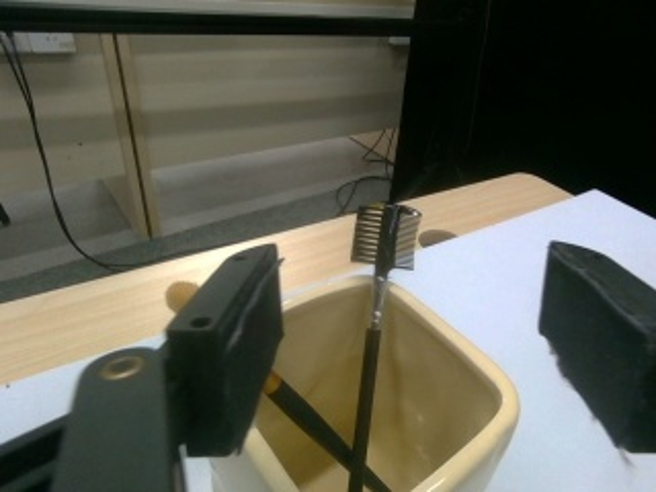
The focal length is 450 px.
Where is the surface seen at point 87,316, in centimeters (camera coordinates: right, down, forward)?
(-16.9, 5.0, 33.0)

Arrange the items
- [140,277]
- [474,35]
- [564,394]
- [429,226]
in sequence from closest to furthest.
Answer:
[564,394], [140,277], [429,226], [474,35]

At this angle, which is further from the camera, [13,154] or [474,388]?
[13,154]

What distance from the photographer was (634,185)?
1.02 metres

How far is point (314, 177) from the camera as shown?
6.245ft

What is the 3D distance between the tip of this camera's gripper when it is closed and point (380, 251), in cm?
6.2

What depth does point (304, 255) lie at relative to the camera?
0.41 m

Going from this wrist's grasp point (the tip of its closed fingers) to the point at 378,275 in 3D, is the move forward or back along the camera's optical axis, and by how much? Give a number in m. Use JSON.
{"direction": "forward", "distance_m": 0.063}

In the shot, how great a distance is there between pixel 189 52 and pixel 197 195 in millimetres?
553

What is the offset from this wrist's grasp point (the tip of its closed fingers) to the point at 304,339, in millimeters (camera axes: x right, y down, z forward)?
(-29, 29, 64)

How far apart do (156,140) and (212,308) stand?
4.502 feet

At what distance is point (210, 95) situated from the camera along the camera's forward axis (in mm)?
1344

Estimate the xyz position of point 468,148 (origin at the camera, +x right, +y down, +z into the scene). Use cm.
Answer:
(47.9, -33.1, 147.5)

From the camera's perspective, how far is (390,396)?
201mm

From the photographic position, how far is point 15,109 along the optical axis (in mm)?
1086

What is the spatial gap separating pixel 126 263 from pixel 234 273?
1435 mm

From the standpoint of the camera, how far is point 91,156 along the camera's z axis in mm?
1240

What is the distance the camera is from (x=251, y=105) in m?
1.43

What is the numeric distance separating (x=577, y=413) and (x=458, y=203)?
294 mm

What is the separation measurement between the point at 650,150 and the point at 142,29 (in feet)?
3.60

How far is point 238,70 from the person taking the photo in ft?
4.44

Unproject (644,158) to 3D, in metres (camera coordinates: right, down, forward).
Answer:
(0.749, -0.207, 0.980)

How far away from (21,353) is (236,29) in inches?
30.66

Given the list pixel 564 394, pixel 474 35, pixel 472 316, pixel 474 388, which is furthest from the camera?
pixel 474 35

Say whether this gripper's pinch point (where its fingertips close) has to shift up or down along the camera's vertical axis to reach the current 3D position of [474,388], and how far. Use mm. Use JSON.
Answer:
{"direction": "down", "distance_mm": 42}

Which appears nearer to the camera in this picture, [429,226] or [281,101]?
[429,226]

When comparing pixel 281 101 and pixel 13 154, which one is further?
pixel 281 101
